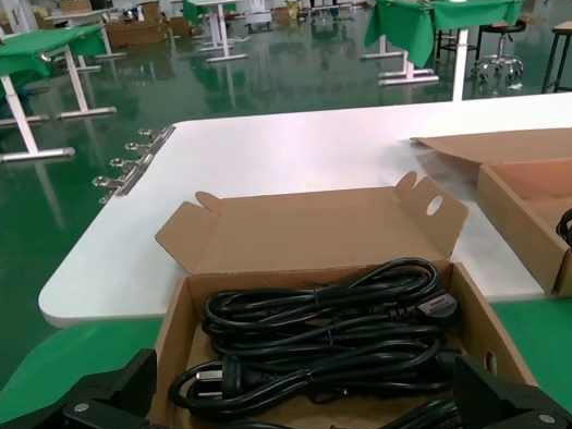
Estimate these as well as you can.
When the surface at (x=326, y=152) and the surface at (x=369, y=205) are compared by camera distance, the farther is the surface at (x=326, y=152).
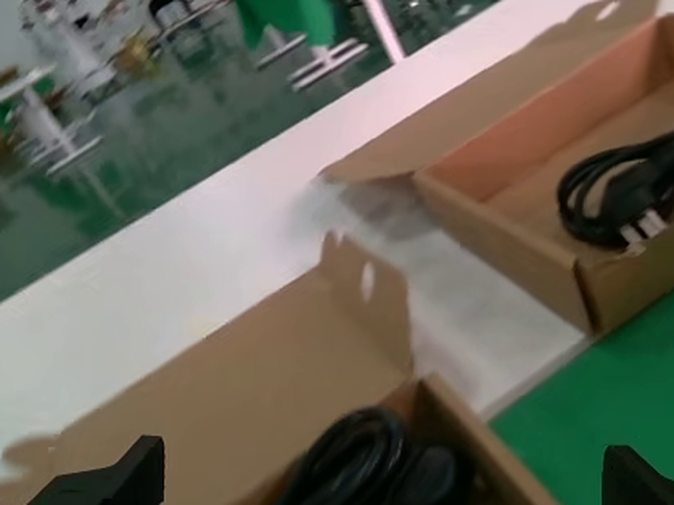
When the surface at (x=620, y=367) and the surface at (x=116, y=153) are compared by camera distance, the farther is the surface at (x=116, y=153).
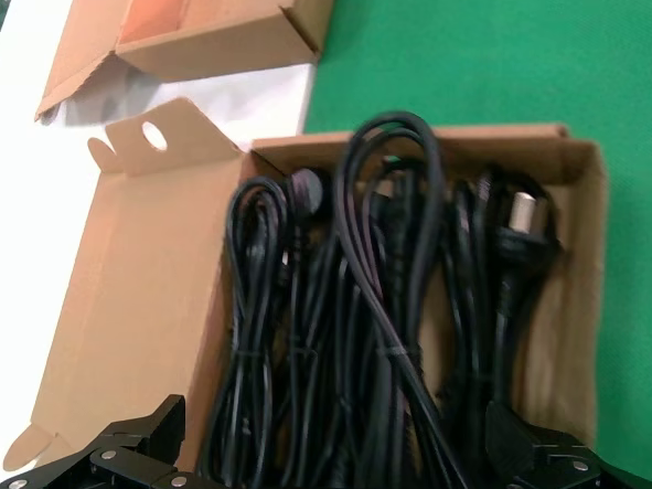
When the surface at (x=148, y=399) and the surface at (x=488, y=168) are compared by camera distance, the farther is the surface at (x=148, y=399).
